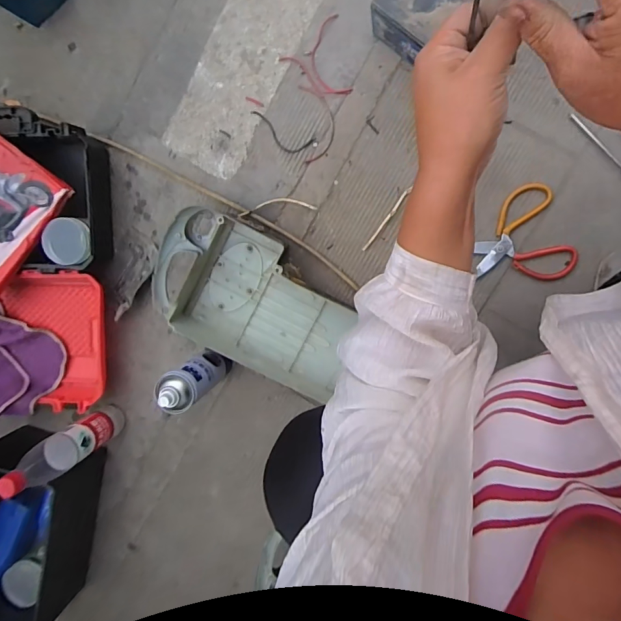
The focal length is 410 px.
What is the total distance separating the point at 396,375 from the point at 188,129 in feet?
2.035

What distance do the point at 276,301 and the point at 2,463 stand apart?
2.184 ft

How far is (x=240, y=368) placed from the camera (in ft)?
2.582

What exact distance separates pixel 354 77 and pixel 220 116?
0.247 meters

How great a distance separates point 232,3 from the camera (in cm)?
66.9

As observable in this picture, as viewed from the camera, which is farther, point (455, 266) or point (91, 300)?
point (91, 300)

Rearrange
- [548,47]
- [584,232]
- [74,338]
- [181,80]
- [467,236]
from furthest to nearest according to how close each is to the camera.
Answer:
1. [74,338]
2. [181,80]
3. [584,232]
4. [467,236]
5. [548,47]

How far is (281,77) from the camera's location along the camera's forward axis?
2.220 ft

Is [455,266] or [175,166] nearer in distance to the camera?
[455,266]

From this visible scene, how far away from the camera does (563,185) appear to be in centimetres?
62.2

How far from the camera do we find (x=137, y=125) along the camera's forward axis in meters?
0.742

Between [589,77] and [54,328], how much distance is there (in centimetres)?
89.4

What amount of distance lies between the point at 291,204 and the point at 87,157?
1.190 feet

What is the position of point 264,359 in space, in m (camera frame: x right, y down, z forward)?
(-0.078, 0.083, 0.747)

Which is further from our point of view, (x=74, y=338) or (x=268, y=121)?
(x=74, y=338)

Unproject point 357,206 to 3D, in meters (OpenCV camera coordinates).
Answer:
(0.086, -0.187, 0.703)

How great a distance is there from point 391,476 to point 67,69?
90.5 centimetres

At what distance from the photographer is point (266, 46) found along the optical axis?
0.670 m

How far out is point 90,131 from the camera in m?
0.750

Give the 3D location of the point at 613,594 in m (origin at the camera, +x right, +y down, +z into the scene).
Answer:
(0.136, 0.126, 0.186)

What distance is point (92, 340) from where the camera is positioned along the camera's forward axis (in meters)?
0.816

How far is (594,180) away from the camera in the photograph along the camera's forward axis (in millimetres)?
616

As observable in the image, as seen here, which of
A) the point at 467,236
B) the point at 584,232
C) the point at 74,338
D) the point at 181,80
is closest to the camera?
the point at 467,236
